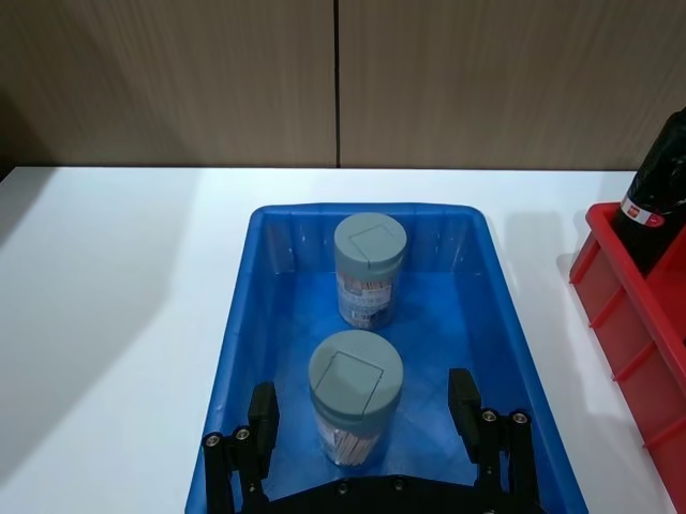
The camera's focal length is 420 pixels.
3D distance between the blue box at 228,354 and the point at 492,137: 367mm.
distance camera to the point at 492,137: 458mm.
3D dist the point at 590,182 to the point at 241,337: 425mm.
